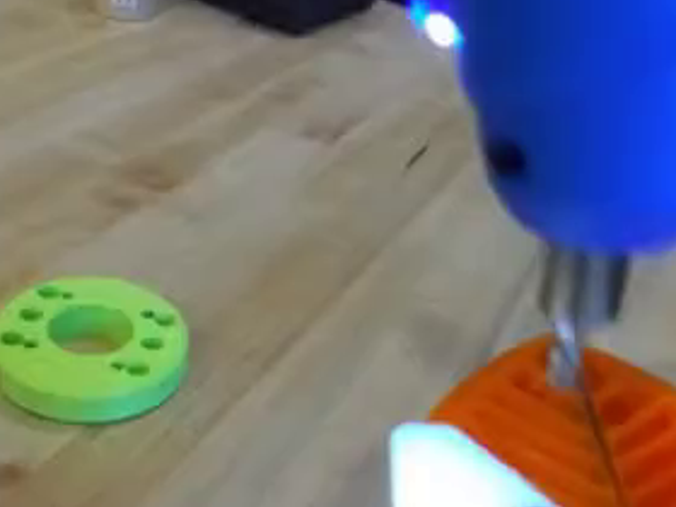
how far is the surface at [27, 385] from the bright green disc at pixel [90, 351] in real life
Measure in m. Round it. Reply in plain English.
From the bright green disc at pixel [90, 351] to the surface at [27, 385] it is 0.05 metres.
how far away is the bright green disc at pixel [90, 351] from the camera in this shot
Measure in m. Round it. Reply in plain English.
The bright green disc at pixel [90, 351] lies at roughly 0.42 metres from the camera.
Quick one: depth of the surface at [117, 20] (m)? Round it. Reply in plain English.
The surface at [117, 20] sits 0.81 metres from the camera.
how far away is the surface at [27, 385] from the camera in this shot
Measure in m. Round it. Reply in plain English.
As far as I can tell, the surface at [27, 385] is 0.38 metres from the camera.
